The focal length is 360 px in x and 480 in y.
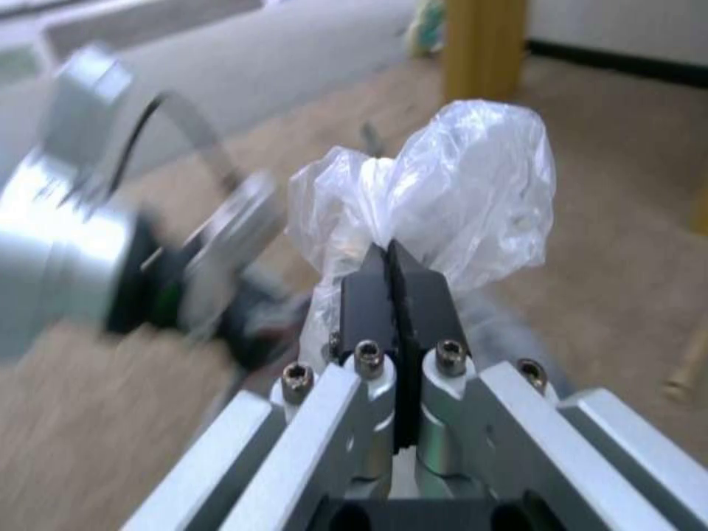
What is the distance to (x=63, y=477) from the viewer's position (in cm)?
54.6

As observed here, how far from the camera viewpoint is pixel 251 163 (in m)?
1.236

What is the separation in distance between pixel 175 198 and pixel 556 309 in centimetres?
110.0

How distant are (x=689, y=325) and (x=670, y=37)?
967 mm

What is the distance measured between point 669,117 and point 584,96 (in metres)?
0.241

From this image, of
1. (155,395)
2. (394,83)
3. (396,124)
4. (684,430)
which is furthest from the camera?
(394,83)

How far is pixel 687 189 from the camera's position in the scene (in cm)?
79.2

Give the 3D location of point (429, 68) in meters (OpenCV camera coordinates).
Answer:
(0.341, -0.665, 1.604)

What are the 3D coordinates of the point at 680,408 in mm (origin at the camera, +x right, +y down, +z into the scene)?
(459, 150, 495)

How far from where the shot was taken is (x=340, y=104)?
1.466 m

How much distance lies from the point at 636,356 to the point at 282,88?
5.200ft

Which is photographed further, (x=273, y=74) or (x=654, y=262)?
(x=273, y=74)

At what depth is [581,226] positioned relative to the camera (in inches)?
30.32

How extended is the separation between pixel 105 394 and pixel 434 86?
1.330 m

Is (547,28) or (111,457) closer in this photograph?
(111,457)

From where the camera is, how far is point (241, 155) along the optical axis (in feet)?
4.227

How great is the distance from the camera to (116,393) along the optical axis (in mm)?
640

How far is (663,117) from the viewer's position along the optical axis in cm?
101.2

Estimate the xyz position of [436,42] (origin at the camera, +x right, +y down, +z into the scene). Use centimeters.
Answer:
(37.5, -76.3, 162.0)

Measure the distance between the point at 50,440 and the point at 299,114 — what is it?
3.736 feet

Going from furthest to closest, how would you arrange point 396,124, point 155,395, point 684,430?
point 396,124, point 155,395, point 684,430

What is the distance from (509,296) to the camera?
677 mm
